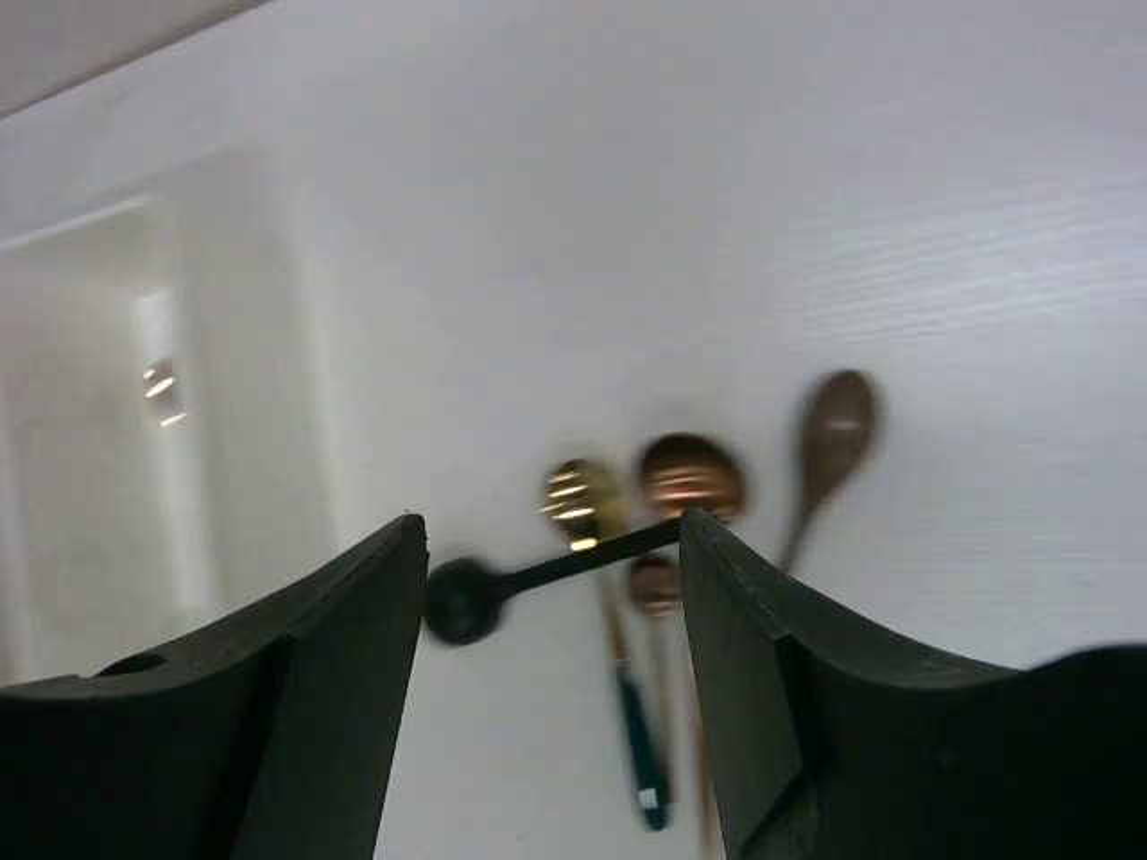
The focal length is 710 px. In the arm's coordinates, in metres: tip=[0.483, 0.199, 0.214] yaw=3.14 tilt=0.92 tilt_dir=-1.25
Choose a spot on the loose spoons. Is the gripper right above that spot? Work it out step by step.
Loose spoons: pixel (577, 497)
Where the gripper would land: (713, 472)
Error right in the image ≈ -0.064 m
Error up in the image ≈ -0.012 m
Image right, in the arm's axes = (cos(yaw), sin(yaw)) = (cos(3.14), sin(3.14)) = (-1.000, 0.002)
Image up, in the arm's axes = (-sin(yaw), cos(yaw)) = (-0.002, -1.000)
Move = error right × image right + error up × image up = -0.064 × (-1.000, 0.002) + (-0.012) × (-0.002, -1.000) = (0.064, 0.012) m
Goal = tip + move = (0.483, 0.199) + (0.064, 0.012) = (0.547, 0.211) m
Distance to move = √(0.064² + 0.012²) = 0.065 m
Lined up (within 0.02 m)? 0.065 ≥ 0.02, so no
